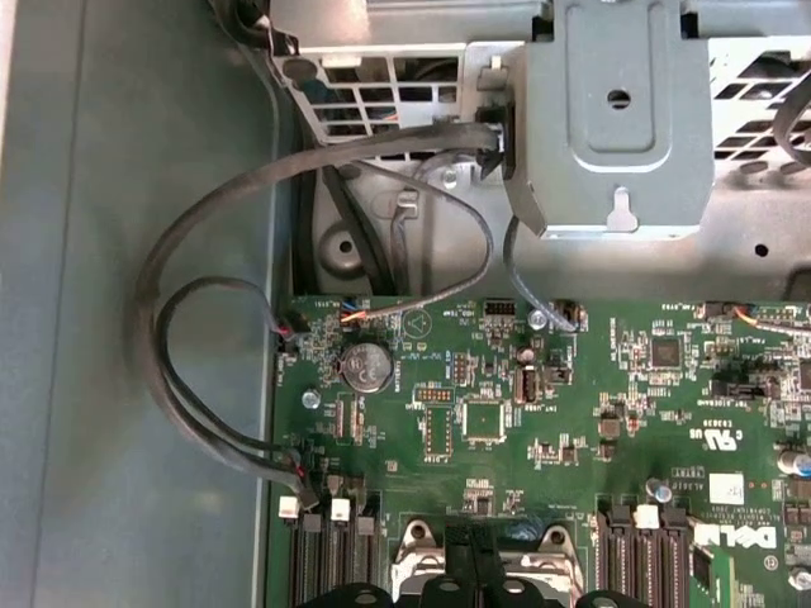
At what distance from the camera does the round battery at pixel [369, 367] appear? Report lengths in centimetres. Approximately 20.7 centimetres.
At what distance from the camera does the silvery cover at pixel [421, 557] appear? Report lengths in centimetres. Approximately 19.9 centimetres.
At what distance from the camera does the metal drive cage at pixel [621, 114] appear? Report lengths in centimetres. Approximately 13.2 centimetres.
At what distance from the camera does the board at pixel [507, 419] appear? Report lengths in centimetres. Approximately 20.7 centimetres.
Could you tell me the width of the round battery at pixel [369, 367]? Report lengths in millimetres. 22 millimetres or so.
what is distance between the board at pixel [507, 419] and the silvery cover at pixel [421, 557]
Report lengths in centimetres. About 6.5 centimetres apart.
